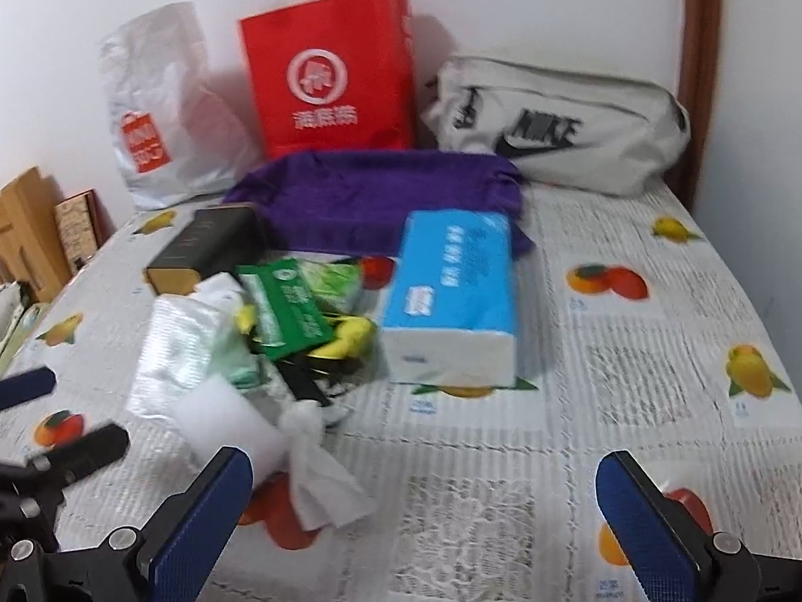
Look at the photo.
Q: How far does the purple towel at (x=382, y=193) sit from the green packet at (x=288, y=308)?
A: Approximately 0.27 m
Q: The blue tissue pack vs the white plastic bag at (x=168, y=106), which is nearer the lens?
A: The blue tissue pack
Q: the depth at the white Nike pouch?
A: Approximately 0.47 m
Q: Where along the depth axis is the table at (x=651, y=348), counting from the camera?
A: Approximately 0.31 m
Q: Estimate the blue tissue pack's real width, not how big it looks in the image.
A: Approximately 0.09 m
Q: Who's farther from the camera here, the red paper bag at (x=335, y=79) or the crumpled tissue?
A: The red paper bag
Q: From where this photo was taken, how far away is the purple towel?
A: Approximately 0.52 m
